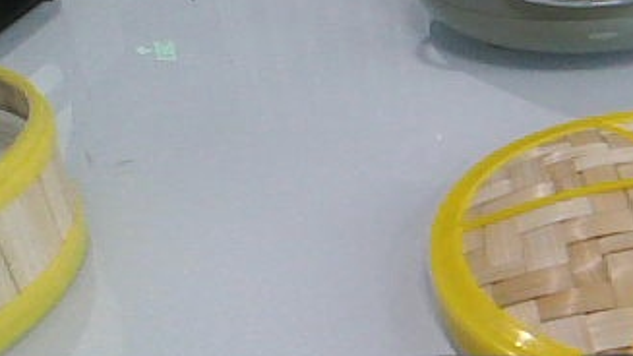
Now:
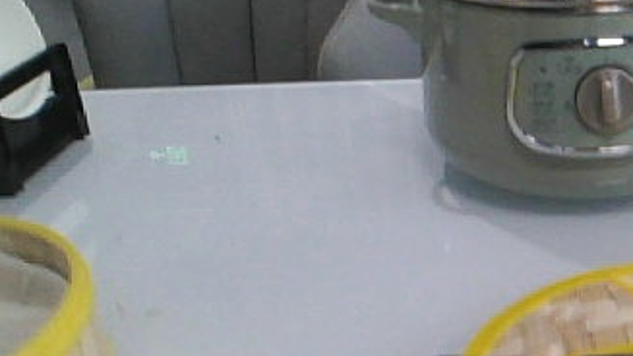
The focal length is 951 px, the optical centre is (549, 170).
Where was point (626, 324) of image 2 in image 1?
[617, 163]
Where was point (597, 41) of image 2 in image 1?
out of view
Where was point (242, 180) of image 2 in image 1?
[219, 38]
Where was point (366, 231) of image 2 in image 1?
[348, 86]
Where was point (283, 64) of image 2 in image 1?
out of view
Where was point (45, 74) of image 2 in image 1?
out of view
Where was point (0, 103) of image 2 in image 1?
out of view
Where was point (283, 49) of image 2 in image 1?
out of view
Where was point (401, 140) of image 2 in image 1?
out of view
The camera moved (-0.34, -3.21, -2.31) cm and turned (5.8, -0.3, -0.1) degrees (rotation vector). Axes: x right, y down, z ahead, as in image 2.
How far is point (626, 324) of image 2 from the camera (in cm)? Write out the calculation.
In image 1: (617, 163)
Lens distortion: small
Corrected for the turn = (617, 163) rotated by (-5.8, 0.3, 0.1) degrees = (622, 260)
Parallax in y = 260 - 324 = -64 px
Pixels from centre = 260 - 170 = 90 px
Depth = (focal length * move down - pixels from centre * move ahead) / parallax = (951 * (-3.21) - 90 * (-2.31)) / (-64) = (-3052.71 - (-207.9)) / (-64) = -2844.81 / (-64) = 44.5 cm
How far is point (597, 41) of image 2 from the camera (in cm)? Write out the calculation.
In image 1: out of view, so can't triangulate
Depth by eye: about 57.1 cm
